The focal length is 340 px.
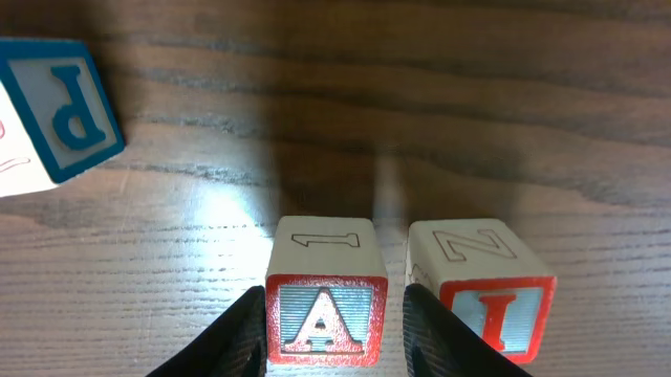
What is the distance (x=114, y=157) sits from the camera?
0.324 feet

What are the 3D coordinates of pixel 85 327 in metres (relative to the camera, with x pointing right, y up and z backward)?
(-0.089, -0.050, -0.121)

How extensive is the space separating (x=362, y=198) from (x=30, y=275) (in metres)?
0.113

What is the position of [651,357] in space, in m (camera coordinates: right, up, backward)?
(0.130, -0.070, -0.138)

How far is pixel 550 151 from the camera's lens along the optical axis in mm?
103

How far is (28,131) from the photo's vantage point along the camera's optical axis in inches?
2.63

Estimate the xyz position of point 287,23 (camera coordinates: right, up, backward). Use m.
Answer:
(-0.011, 0.042, -0.087)

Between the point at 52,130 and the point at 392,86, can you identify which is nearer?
the point at 52,130

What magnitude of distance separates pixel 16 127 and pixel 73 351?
0.100 m

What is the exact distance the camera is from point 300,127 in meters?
0.097

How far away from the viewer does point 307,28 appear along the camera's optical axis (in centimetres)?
8.8

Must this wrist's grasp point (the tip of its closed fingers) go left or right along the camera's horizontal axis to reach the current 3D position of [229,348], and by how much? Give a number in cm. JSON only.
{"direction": "left", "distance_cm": 2.1}

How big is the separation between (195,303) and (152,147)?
0.057 meters

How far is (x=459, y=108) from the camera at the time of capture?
0.097m

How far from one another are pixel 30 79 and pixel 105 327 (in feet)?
0.302

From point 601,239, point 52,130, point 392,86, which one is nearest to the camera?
point 52,130

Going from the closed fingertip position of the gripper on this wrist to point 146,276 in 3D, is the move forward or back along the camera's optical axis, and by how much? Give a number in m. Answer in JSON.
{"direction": "forward", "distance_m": 0.019}

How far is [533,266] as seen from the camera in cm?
8.7

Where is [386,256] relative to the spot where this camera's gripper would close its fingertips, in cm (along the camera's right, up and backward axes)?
(1.8, 1.2, -2.0)

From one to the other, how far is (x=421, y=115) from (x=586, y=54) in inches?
1.86

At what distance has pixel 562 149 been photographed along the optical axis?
0.103 m

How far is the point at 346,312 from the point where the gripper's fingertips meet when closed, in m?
0.010

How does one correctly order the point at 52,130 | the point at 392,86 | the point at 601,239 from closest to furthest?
the point at 52,130 < the point at 392,86 < the point at 601,239

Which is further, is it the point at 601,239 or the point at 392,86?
the point at 601,239

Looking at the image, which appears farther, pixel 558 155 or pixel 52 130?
pixel 558 155

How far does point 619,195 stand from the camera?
4.30 inches

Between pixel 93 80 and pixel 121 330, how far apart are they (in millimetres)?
88
